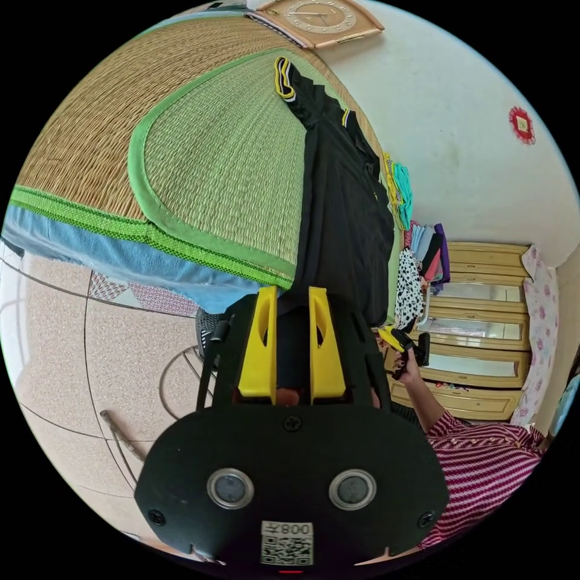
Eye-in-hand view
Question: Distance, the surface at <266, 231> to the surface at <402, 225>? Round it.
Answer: Roughly 122 centimeters in a straight line.

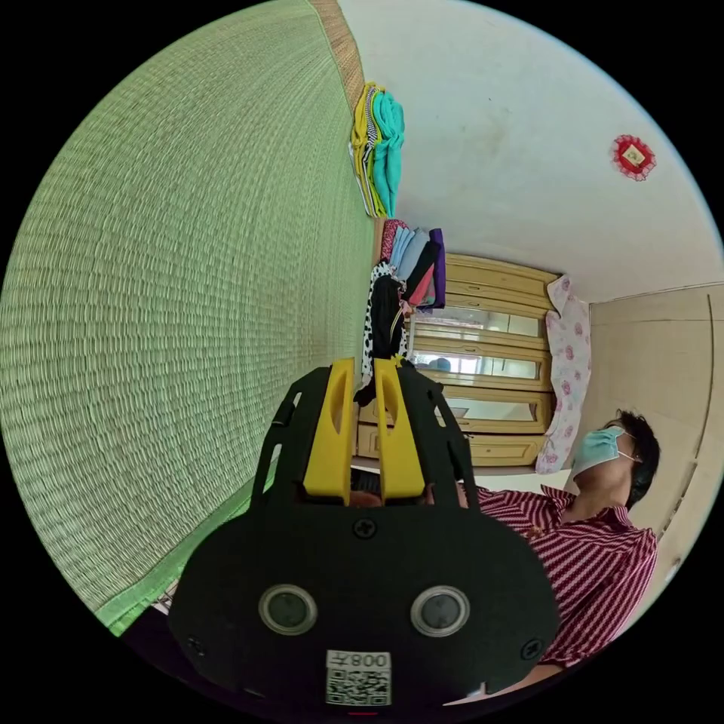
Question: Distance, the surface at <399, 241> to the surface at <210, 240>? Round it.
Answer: Roughly 130 centimeters in a straight line.

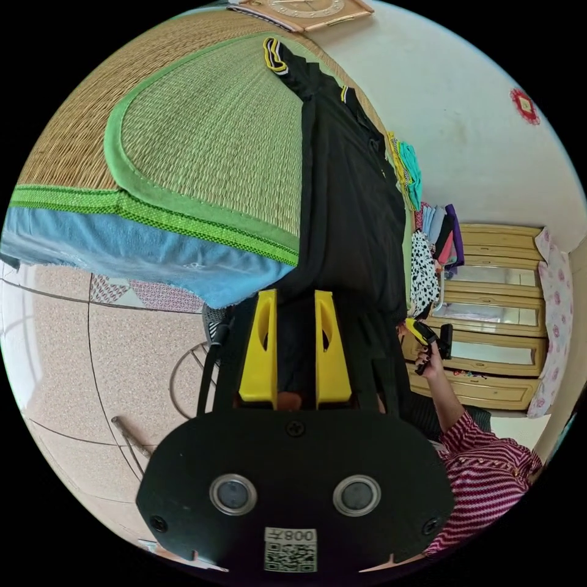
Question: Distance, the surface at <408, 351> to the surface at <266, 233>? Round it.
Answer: Roughly 213 centimeters in a straight line.

